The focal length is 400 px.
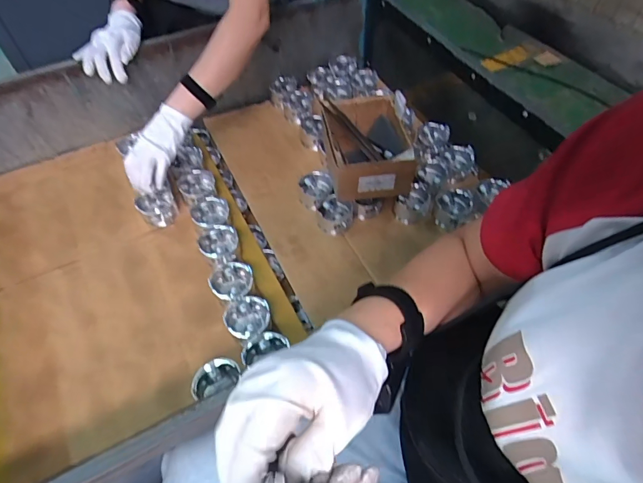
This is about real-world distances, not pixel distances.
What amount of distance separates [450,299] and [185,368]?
1.534 feet

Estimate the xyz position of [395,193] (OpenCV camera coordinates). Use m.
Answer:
(0.145, -0.094, 0.787)

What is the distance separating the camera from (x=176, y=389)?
0.640m

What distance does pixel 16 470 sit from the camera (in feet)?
1.905

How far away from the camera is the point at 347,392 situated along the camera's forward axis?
0.833 ft

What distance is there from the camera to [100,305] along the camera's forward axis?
0.708 m

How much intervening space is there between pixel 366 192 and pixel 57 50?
3.574 feet

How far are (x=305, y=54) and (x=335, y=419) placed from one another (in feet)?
3.409

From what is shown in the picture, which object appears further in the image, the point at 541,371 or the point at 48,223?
the point at 48,223

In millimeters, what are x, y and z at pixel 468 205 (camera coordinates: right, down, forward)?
(291, -71, 795)

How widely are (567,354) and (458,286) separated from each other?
0.141 meters

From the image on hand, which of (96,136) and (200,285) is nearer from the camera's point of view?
(200,285)

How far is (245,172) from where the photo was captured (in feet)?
2.963

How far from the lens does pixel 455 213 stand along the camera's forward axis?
78.1cm

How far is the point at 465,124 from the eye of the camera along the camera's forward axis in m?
1.826

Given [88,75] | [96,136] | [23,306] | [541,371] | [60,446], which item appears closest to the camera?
[541,371]

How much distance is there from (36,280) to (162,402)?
0.347 meters

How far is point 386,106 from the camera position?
2.711ft

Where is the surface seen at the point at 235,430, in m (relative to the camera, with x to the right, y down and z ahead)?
(-0.052, 0.114, 0.243)

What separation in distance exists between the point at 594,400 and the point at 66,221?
3.018 feet

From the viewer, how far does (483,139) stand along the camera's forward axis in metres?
1.862

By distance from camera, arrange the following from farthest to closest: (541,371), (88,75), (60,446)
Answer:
(88,75) > (60,446) > (541,371)

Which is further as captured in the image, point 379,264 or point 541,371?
point 379,264
